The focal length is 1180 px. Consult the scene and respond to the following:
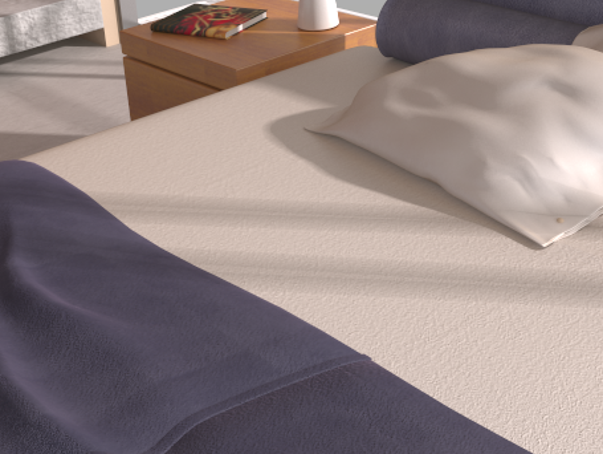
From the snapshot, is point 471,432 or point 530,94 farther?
point 530,94

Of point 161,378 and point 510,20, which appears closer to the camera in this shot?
point 161,378

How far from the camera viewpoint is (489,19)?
9.74 feet

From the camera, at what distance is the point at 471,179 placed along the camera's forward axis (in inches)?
94.9

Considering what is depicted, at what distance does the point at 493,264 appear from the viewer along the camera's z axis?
220cm

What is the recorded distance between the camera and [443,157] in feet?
8.11

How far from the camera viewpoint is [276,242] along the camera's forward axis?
91.8 inches

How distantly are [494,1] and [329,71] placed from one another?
1.53ft

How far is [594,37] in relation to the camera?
2745 mm

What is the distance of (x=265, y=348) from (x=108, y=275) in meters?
0.41

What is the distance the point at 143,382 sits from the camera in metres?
1.83

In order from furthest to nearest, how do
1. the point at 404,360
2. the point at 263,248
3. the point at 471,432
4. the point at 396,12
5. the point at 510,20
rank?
the point at 396,12 > the point at 510,20 > the point at 263,248 > the point at 404,360 > the point at 471,432

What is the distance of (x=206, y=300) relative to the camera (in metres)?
2.09

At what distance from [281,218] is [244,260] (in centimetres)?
19

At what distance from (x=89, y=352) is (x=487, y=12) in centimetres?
154

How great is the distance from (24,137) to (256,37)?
137 cm

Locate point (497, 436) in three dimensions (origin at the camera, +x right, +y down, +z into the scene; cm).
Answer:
(28, 30, 173)

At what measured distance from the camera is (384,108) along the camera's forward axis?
2672 mm

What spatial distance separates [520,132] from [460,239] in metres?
0.28

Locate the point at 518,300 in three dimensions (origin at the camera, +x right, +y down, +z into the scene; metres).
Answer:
(0.37, 0.13, 2.08)

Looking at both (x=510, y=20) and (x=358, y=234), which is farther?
(x=510, y=20)

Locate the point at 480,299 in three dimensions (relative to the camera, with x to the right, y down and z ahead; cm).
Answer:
(31, 13, 209)

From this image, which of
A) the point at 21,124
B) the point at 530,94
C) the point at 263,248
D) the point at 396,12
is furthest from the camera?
the point at 21,124
